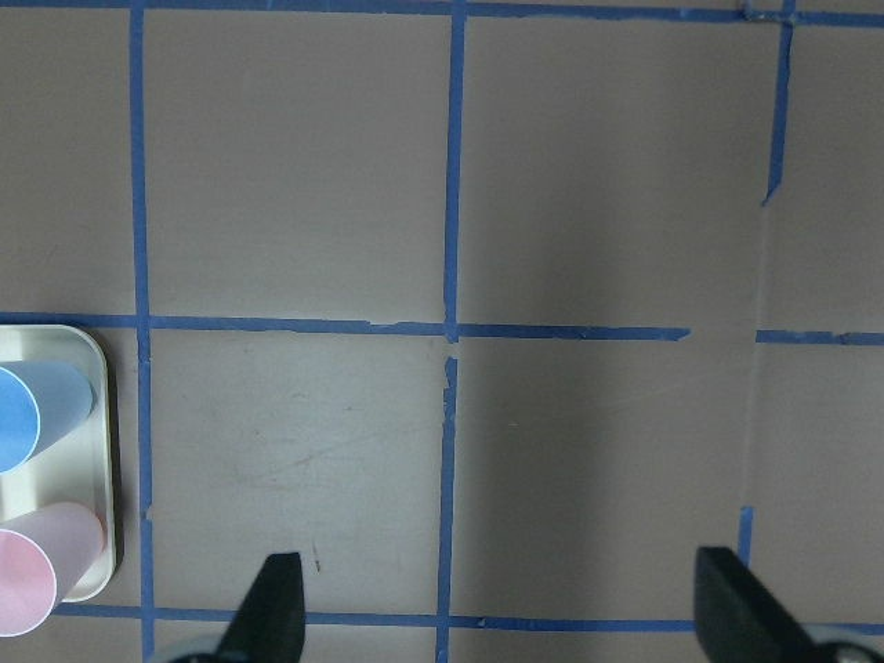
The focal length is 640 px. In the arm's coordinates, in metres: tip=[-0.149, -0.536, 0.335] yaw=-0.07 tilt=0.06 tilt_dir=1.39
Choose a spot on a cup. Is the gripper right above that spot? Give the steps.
Cup: pixel (50, 544)
Spot straight below the gripper: (462, 383)
Error right in the image ≈ -0.287 m
Error up in the image ≈ -0.097 m
Image right, in the arm's axes = (cos(yaw), sin(yaw)) = (cos(-0.07), sin(-0.07)) = (0.998, -0.070)
Image up, in the arm's axes = (-sin(yaw), cos(yaw)) = (0.070, 0.998)
Move = error right × image right + error up × image up = -0.287 × (0.998, -0.070) + (-0.097) × (0.070, 0.998) = (-0.293, -0.077) m
Goal = tip + move = (-0.149, -0.536) + (-0.293, -0.077) = (-0.442, -0.613) m
Length of the move = √((-0.293)² + (-0.077)²) = 0.303 m
Lined up (within 0.02 m)? 0.303 ≥ 0.02, so no
